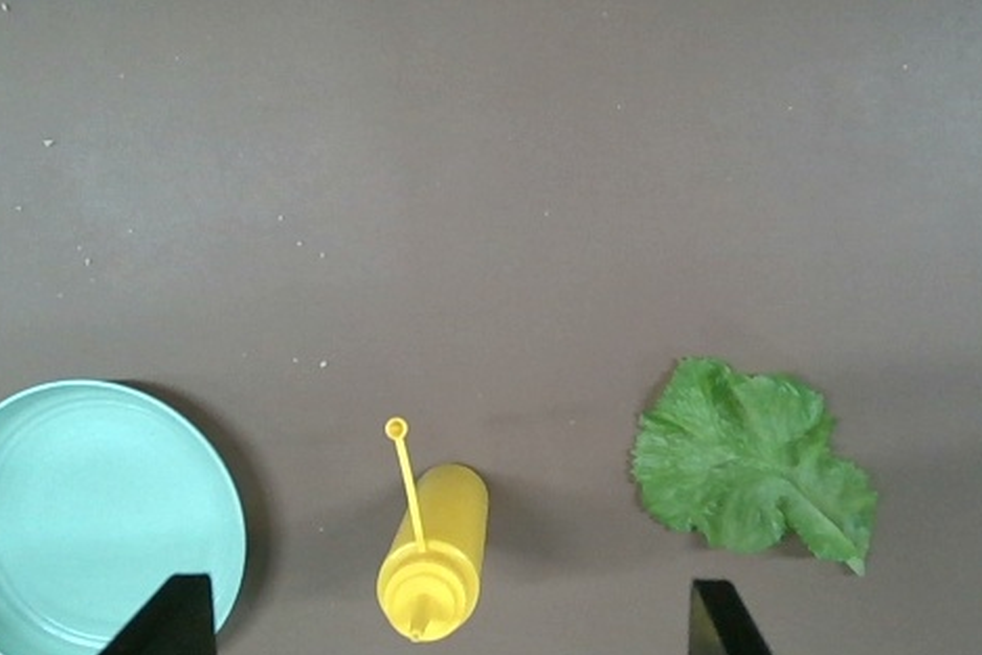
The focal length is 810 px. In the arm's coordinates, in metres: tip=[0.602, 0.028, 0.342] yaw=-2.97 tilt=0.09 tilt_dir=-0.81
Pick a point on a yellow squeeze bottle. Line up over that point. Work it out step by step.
Yellow squeeze bottle: pixel (432, 566)
Where the gripper would land: (520, 377)
Gap right in the image ≈ -0.035 m
Gap up in the image ≈ -0.067 m
Image right, in the arm's axes = (cos(yaw), sin(yaw)) = (cos(-2.97), sin(-2.97)) = (-0.985, -0.171)
Image up, in the arm's axes = (-sin(yaw), cos(yaw)) = (0.171, -0.985)
Move = gap right * image right + gap up * image up = -0.035 * (-0.985, -0.171) + (-0.067) * (0.171, -0.985) = (0.023, 0.072) m
New position = tip + move = (0.602, 0.028) + (0.023, 0.072) = (0.625, 0.100) m
Distance to move = sqrt(0.023^2 + 0.072^2) = 0.076 m
Lined up already (within 0.02 m)? 0.076 >= 0.02, so no
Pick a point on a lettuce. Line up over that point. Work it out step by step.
Lettuce: pixel (740, 467)
Where the gripper would land: (520, 377)
Gap right in the image ≈ 0.134 m
Gap up in the image ≈ -0.056 m
Image right, in the arm's axes = (cos(yaw), sin(yaw)) = (cos(-2.97), sin(-2.97)) = (-0.985, -0.171)
Image up, in the arm's axes = (-sin(yaw), cos(yaw)) = (0.171, -0.985)
Move = gap right * image right + gap up * image up = 0.134 * (-0.985, -0.171) + (-0.056) * (0.171, -0.985) = (-0.142, 0.032) m
New position = tip + move = (0.602, 0.028) + (-0.142, 0.032) = (0.460, 0.060) m
Distance to move = sqrt((-0.142)^2 + 0.032^2) = 0.146 m
Lined up already (within 0.02 m)? 0.146 >= 0.02, so no
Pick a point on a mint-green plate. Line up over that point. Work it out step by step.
Mint-green plate: pixel (82, 492)
Where the gripper would land: (520, 377)
Gap right in the image ≈ -0.284 m
Gap up in the image ≈ -0.074 m
Image right, in the arm's axes = (cos(yaw), sin(yaw)) = (cos(-2.97), sin(-2.97)) = (-0.985, -0.171)
Image up, in the arm's axes = (-sin(yaw), cos(yaw)) = (0.171, -0.985)
Move = gap right * image right + gap up * image up = -0.284 * (-0.985, -0.171) + (-0.074) * (0.171, -0.985) = (0.267, 0.121) m
New position = tip + move = (0.602, 0.028) + (0.267, 0.121) = (0.869, 0.149) m
Distance to move = sqrt(0.267^2 + 0.121^2) = 0.293 m
Lined up already (within 0.02 m)? 0.293 >= 0.02, so no
